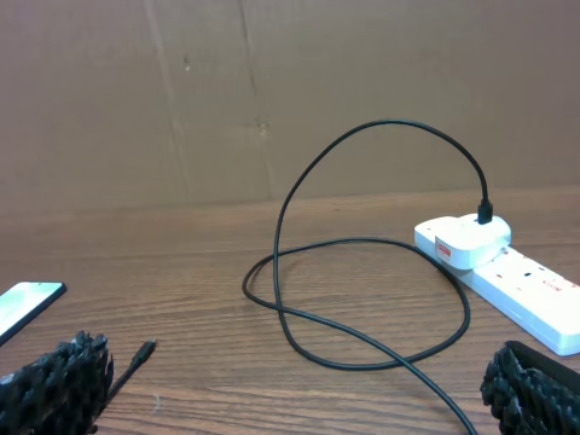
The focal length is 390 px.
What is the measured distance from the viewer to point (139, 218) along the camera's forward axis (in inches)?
26.74

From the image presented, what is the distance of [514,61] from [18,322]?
2.261 ft

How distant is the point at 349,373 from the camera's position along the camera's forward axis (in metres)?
0.317

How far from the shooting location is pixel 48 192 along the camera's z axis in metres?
0.745

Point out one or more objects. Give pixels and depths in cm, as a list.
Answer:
- white block (463, 238): 37.2 cm

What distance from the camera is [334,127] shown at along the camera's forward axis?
0.600 meters

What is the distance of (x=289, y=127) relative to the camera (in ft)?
2.010

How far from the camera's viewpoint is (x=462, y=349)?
32.0 cm

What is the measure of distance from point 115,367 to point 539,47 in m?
0.628

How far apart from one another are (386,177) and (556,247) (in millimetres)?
258

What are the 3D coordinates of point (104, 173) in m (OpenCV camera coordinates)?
(-0.327, -0.078, 0.706)

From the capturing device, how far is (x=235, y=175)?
663mm

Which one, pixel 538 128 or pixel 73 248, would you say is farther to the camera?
pixel 73 248

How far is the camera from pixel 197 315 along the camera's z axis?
41.5 cm

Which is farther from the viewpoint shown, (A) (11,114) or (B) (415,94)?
(A) (11,114)

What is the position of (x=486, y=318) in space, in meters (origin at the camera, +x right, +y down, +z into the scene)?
(0.179, 0.092, 0.348)

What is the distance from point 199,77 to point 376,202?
33.2 cm
